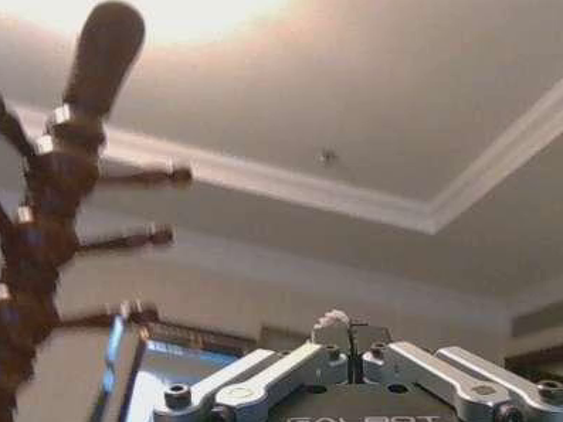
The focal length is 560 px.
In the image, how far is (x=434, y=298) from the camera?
12.721ft

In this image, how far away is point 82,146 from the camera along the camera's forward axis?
717 mm

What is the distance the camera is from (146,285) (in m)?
3.49

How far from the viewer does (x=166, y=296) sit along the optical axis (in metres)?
3.53

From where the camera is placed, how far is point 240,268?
3624 millimetres

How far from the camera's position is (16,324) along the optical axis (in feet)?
2.06

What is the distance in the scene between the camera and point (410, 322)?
3.79 m

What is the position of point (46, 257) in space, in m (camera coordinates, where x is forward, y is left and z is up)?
(0.663, 0.272, -0.053)

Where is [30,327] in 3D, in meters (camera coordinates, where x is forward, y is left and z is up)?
(0.639, 0.279, -0.130)

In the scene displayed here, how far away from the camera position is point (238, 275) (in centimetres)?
361.7

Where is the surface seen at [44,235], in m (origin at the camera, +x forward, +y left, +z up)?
(0.661, 0.272, -0.028)

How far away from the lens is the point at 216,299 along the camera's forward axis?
11.664ft
